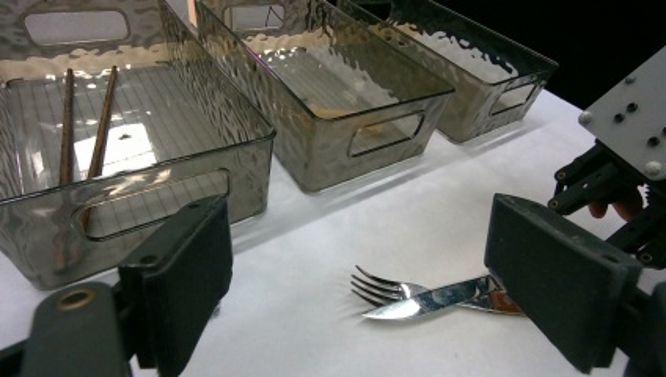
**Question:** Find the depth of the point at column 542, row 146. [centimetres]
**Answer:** approx. 41.7 cm

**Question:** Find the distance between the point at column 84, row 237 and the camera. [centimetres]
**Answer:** approx. 18.4 cm

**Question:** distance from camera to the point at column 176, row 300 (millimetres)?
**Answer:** approx. 65 mm

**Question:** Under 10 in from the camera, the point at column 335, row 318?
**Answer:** yes

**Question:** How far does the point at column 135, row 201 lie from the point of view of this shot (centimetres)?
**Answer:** approx. 25.0 cm

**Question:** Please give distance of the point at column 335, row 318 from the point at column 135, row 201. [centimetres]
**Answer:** approx. 16.7 cm

